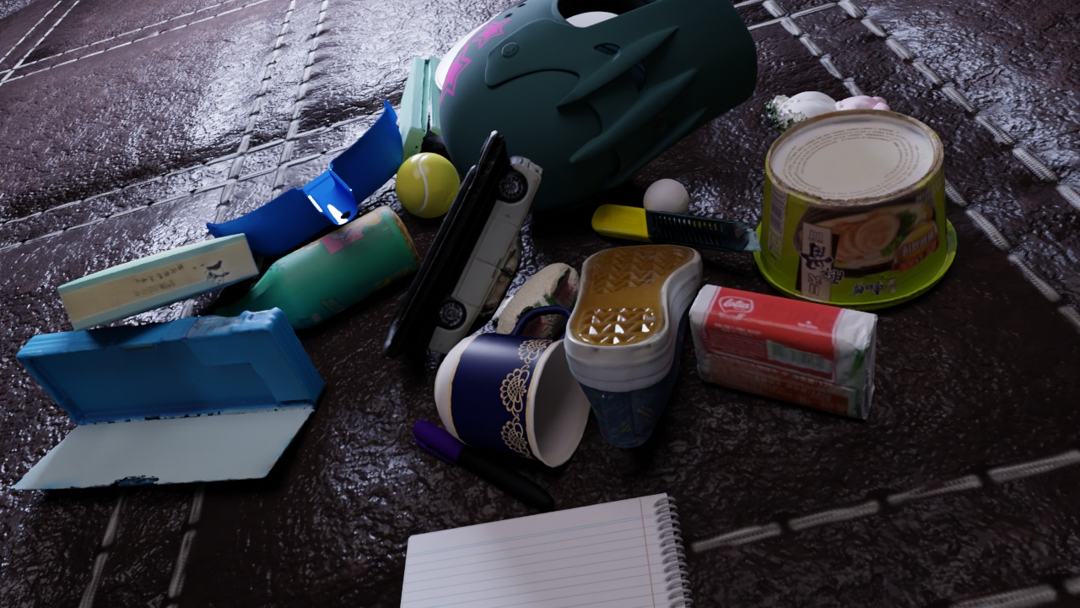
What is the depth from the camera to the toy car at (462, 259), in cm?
61.9
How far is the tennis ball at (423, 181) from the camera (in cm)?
78.3
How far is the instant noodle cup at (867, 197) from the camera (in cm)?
57.7
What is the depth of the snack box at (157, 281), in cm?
69.6
